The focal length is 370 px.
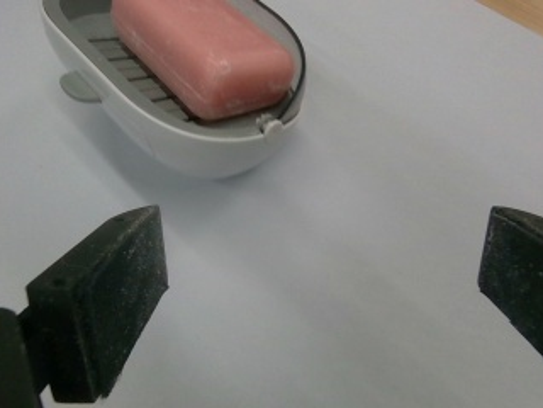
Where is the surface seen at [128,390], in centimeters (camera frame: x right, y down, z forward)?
(-6.0, 7.7, 15.7)

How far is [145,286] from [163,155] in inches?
3.13

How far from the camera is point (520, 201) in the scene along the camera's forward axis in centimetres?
18.2

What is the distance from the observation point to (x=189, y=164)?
0.505ft

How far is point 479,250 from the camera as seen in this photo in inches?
6.80

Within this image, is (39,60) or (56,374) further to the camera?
(39,60)

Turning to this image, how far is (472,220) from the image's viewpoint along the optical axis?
180mm

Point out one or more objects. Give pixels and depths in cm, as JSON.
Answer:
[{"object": "soap dish", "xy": [189, 128], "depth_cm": 14.2}]

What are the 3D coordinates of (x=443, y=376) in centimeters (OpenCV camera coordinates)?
(7.3, 7.3, 15.1)

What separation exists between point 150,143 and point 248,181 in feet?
0.194

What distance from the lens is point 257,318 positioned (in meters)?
0.166

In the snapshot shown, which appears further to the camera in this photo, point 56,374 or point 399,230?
point 399,230

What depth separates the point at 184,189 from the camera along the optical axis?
0.195 meters

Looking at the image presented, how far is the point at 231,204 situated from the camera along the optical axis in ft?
0.625

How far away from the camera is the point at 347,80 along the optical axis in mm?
222

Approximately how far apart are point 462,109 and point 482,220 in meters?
0.070

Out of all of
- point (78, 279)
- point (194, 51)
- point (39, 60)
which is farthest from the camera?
point (39, 60)

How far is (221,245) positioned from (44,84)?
15.6cm
